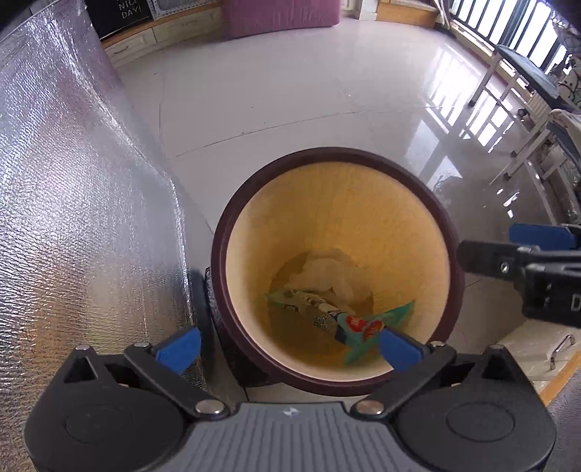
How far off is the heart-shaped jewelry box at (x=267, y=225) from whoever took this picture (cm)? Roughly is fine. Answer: can't see any heart-shaped jewelry box
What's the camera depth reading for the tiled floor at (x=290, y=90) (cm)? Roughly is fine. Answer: 100
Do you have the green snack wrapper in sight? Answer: yes
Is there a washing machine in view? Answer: no
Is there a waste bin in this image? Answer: yes
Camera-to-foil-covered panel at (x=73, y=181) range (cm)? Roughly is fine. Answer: 17
